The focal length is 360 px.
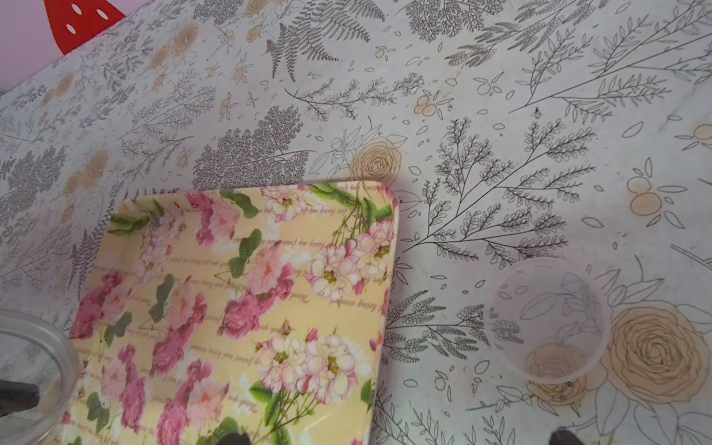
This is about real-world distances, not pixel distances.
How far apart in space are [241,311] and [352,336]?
93mm

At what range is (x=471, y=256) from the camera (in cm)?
19.6

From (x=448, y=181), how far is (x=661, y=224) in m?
0.11

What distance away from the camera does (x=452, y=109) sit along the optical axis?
0.779 feet

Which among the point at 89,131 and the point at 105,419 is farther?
the point at 89,131

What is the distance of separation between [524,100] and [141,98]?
433 mm

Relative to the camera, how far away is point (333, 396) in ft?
0.67

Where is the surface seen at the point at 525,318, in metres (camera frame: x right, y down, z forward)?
(0.087, 0.046, 0.171)

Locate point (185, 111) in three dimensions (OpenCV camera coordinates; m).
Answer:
(-0.172, -0.104, 0.402)

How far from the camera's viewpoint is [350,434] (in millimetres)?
191

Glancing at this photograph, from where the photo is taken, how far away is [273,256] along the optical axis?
266 millimetres

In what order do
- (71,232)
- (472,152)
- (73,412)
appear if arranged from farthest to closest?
1. (71,232)
2. (73,412)
3. (472,152)

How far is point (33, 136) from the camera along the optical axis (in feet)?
1.92

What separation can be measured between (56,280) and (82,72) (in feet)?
1.01

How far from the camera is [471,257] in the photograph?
19.6 centimetres

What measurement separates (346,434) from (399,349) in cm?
5.2

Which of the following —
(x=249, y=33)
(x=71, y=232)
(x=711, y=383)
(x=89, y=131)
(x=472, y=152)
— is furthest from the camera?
(x=89, y=131)

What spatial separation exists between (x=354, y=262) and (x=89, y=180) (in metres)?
0.38

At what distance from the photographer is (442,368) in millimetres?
182

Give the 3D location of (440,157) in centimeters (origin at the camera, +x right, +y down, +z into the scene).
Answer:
(5.6, -3.8, 22.9)

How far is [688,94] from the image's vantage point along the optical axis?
0.17m

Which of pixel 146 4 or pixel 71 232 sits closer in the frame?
pixel 71 232

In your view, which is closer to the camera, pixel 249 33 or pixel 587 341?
pixel 587 341
